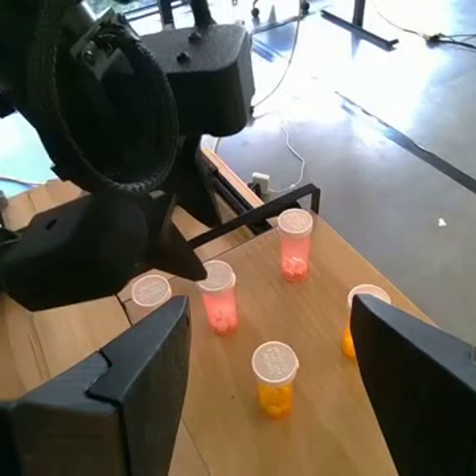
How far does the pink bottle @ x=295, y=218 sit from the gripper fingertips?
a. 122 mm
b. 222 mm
b.
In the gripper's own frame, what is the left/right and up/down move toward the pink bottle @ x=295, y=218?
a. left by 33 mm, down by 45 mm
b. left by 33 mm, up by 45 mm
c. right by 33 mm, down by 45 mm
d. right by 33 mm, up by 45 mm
c.
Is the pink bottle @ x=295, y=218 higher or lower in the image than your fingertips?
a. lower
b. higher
b.
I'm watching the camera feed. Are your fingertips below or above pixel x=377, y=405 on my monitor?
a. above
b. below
a.
